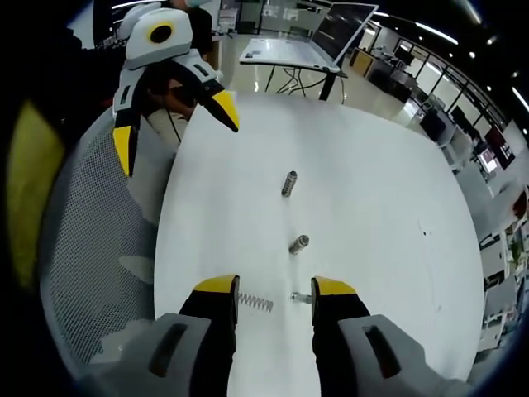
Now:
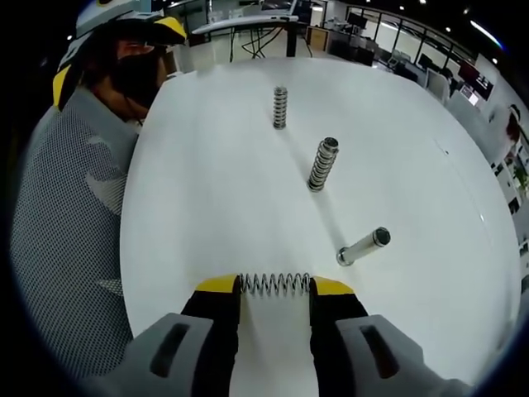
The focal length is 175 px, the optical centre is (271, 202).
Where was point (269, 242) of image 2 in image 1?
[255, 278]
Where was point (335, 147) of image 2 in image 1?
[307, 243]
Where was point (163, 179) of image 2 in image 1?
[194, 213]
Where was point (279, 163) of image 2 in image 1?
[276, 227]
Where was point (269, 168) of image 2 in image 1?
[269, 229]
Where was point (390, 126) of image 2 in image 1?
[378, 204]
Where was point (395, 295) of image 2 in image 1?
hidden
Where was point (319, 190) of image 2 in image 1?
[295, 254]
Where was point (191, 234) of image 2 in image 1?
[210, 260]
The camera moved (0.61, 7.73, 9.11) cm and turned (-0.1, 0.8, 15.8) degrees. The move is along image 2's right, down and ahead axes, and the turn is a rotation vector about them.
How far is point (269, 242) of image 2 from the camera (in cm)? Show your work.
In image 1: (255, 278)
Lens distortion: too large to triangulate
Depth by eye ≈ 14.2 cm
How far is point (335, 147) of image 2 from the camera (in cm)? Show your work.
In image 1: (307, 243)
Lens distortion: too large to triangulate
Depth by eye ≈ 12.0 cm
